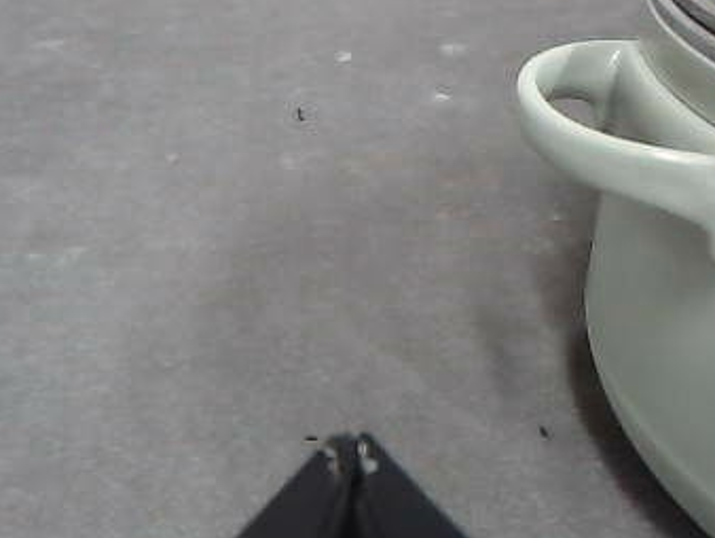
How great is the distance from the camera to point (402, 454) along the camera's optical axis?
29.5 cm

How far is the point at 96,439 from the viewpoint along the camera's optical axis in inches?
12.05

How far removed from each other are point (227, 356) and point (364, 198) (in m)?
0.12

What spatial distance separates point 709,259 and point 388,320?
15.7 centimetres

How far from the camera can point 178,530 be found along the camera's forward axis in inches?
10.77

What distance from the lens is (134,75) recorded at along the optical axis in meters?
0.56

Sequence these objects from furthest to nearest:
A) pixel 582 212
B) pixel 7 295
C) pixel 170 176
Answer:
pixel 170 176 → pixel 582 212 → pixel 7 295

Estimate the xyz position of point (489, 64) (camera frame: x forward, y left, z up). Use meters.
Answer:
(0.552, -0.076, 0.117)

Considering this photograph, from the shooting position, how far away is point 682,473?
250mm

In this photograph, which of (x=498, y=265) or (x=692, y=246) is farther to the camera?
(x=498, y=265)

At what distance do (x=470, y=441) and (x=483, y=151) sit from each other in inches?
7.79

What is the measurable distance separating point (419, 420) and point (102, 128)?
277 millimetres

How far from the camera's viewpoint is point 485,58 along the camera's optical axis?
0.56m

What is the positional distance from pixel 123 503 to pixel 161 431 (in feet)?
0.10

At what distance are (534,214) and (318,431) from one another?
156mm

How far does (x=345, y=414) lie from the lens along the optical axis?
0.31m

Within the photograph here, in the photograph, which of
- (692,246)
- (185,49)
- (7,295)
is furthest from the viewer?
(185,49)

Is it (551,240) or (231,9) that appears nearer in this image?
(551,240)

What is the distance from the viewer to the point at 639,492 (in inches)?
10.96

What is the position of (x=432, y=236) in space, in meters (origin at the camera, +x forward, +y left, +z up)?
(0.399, -0.031, 0.014)

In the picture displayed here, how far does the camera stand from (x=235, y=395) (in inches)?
12.65

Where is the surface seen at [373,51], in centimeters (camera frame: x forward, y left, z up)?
(57.6, -0.9, 13.0)

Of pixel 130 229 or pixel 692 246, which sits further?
pixel 130 229
